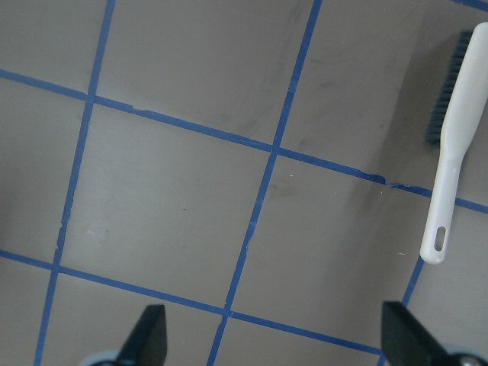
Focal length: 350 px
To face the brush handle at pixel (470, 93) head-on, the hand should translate 24.1 cm right and 13.7 cm up.
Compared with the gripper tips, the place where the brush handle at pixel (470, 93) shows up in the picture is higher.
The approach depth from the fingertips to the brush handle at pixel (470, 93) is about 24.9 cm.
